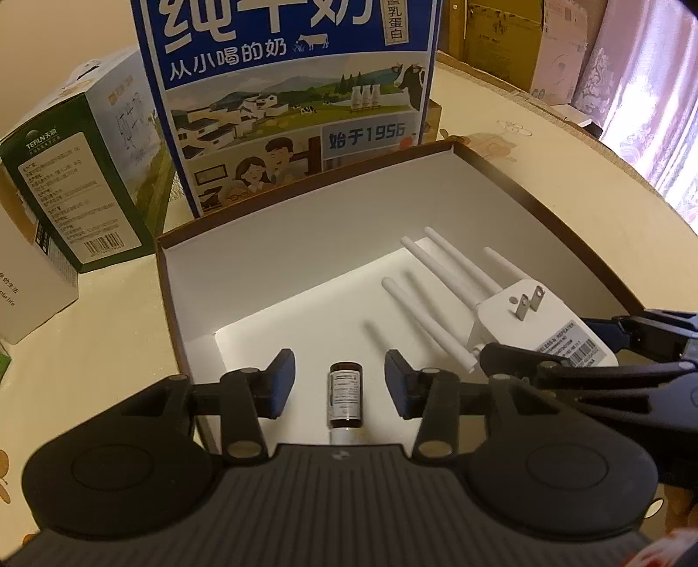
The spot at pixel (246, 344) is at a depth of 26.0 cm.
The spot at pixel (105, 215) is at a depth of 26.7 cm.
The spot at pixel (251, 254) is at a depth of 22.6 cm.
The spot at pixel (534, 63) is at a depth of 62.4 cm.
